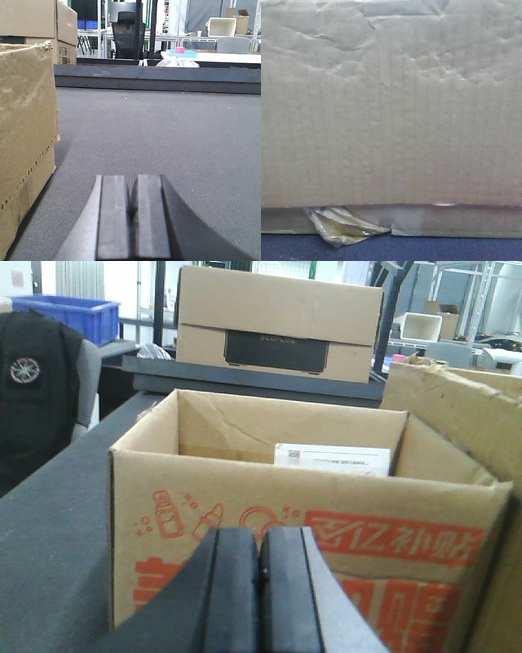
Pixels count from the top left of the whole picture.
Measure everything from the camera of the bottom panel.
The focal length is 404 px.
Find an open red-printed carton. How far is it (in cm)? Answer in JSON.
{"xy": [393, 506], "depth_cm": 20.5}
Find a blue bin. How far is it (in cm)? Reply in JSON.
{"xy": [65, 314], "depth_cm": 127.6}
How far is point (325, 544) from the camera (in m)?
0.212
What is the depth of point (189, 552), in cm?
21.4
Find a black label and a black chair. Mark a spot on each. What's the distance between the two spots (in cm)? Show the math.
Black label: at (277, 352), depth ~ 93.5 cm
Black chair: at (33, 392), depth ~ 95.4 cm
Difference in the image plane ~ 57.6 cm
Depth difference = 95.4 - 93.5 = 1.9 cm
Distance = sqrt(difference in the image plane**2 + depth difference**2) = sqrt(57.6**2 + 1.9**2) = 57.6 cm
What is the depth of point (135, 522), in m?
0.208
